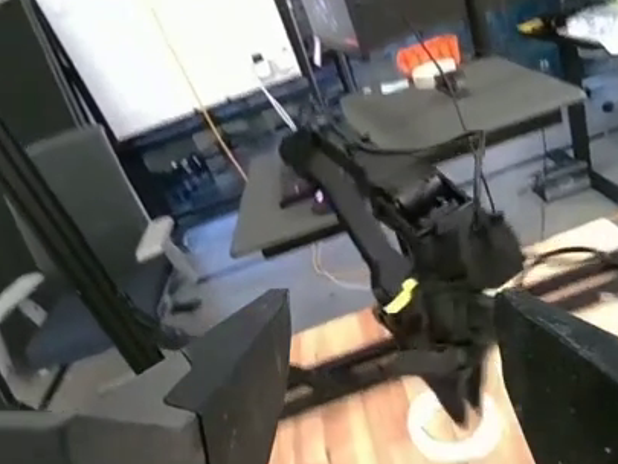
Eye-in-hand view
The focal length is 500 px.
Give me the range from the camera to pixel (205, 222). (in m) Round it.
about 3.31 metres

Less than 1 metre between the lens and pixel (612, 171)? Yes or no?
no

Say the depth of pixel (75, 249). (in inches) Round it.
about 24 inches

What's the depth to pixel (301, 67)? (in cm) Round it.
about 267 centimetres

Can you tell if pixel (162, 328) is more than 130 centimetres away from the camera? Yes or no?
no

